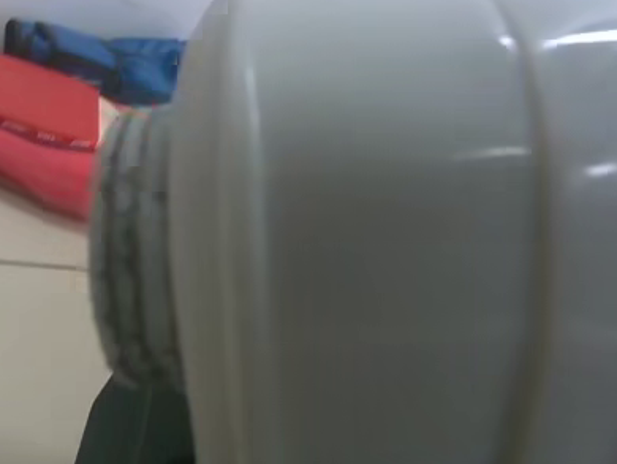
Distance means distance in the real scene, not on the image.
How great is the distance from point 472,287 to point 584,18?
25 mm

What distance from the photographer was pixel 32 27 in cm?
59.0

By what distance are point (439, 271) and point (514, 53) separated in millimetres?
18

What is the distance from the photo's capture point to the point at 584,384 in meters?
0.047

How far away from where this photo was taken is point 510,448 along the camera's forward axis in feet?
0.156

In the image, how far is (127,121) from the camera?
52 mm

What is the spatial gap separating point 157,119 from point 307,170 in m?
0.014

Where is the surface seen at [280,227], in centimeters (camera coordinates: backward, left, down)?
(-4.2, 0.2, 0.0)

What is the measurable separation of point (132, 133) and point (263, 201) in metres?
0.014

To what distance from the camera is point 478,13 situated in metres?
0.052

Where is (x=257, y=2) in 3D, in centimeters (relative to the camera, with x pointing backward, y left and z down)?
(-5.1, 0.4, -1.9)

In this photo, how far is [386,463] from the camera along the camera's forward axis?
45 millimetres

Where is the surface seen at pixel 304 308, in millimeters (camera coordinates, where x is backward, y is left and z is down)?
(-42, 0, 5)

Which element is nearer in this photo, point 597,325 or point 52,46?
point 597,325

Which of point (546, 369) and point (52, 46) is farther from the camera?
point (52, 46)

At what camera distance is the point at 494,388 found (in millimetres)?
47

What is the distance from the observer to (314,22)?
51 mm

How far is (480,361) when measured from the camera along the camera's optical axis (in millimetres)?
46

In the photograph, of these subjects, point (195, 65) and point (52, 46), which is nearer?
point (195, 65)
